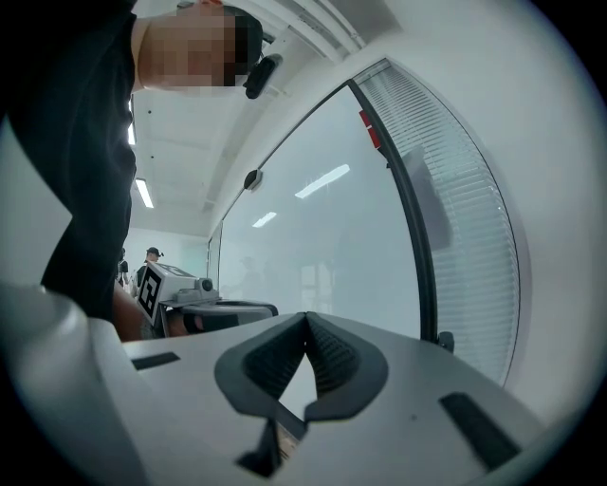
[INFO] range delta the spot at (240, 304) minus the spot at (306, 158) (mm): -204
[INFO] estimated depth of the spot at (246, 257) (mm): 595
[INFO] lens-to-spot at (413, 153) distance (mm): 172
